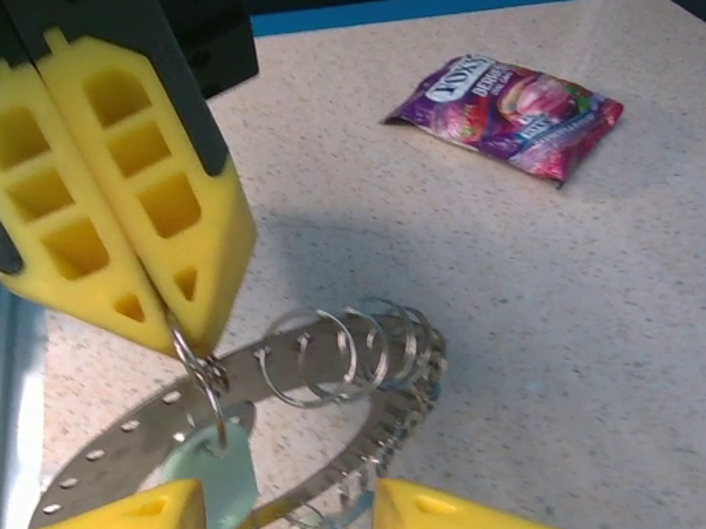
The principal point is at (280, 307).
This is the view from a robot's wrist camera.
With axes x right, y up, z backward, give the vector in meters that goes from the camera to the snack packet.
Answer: (0.201, 0.149, -0.425)
